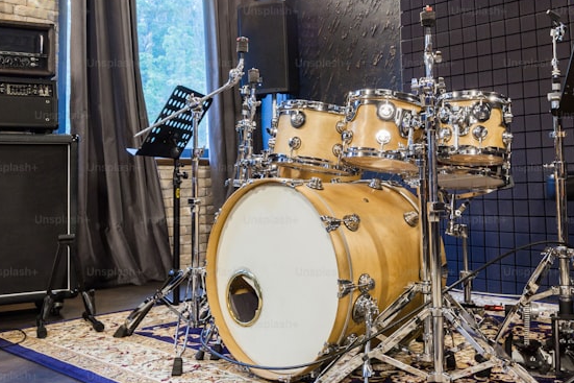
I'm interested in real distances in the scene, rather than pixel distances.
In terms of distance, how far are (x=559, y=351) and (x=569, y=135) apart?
1.76 metres

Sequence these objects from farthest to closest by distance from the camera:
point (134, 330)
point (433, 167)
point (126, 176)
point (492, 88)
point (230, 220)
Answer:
1. point (126, 176)
2. point (492, 88)
3. point (134, 330)
4. point (230, 220)
5. point (433, 167)

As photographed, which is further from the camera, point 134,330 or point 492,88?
point 492,88

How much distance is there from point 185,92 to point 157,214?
188 cm

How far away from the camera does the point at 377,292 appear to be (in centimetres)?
236

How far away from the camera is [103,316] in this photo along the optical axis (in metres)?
3.75

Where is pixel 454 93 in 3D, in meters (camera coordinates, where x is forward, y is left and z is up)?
(2.55, -0.68, 0.40)

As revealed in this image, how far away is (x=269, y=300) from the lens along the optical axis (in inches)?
95.4

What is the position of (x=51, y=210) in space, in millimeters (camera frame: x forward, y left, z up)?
(3609, 1277, -94)

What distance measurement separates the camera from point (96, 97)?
15.8 ft

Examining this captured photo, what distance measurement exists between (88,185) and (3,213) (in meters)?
1.29

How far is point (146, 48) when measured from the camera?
548cm

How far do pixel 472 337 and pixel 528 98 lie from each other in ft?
7.61

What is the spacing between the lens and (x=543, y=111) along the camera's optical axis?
154 inches

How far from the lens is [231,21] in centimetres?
568

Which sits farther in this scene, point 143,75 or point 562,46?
point 143,75

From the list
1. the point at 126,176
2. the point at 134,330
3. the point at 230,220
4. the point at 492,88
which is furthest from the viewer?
the point at 126,176

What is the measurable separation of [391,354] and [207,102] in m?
1.44

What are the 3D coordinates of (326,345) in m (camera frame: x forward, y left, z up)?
(2.26, -0.14, -0.52)

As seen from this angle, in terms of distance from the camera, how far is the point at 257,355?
250 cm

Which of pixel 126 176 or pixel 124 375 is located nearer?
pixel 124 375

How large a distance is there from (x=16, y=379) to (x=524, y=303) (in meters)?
1.96

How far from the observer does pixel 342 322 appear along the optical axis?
2.23 m
